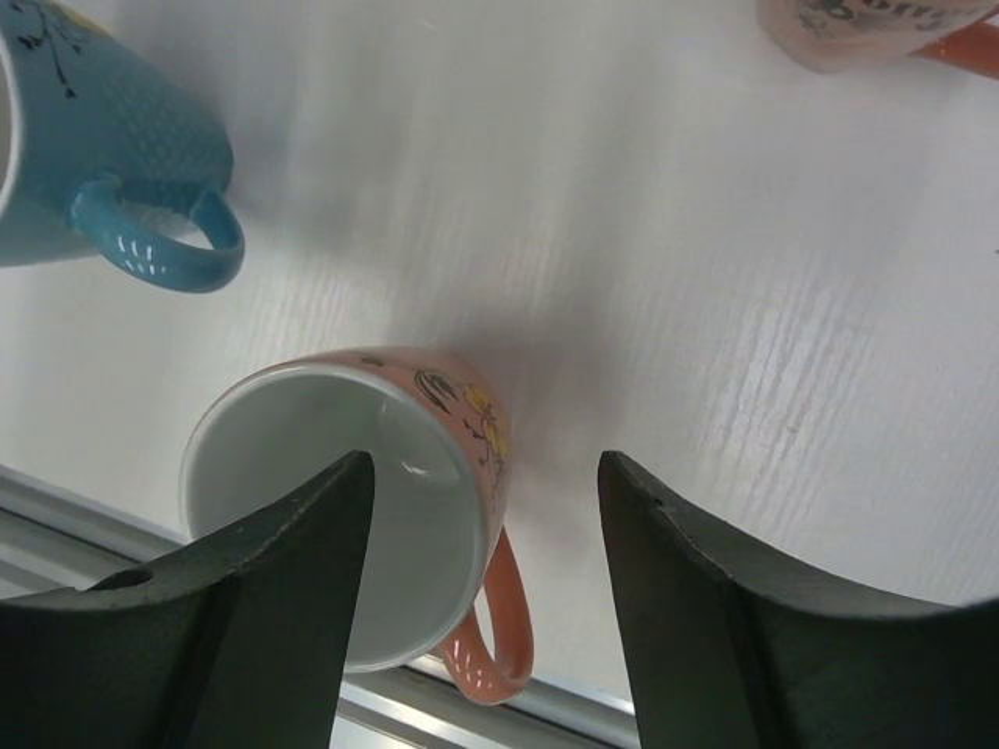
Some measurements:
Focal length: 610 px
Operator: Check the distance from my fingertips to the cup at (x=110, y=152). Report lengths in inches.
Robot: 5.5in
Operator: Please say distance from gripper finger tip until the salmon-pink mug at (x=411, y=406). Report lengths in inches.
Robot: 0.9in
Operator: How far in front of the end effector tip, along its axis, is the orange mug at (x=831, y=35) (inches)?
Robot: 3.5in
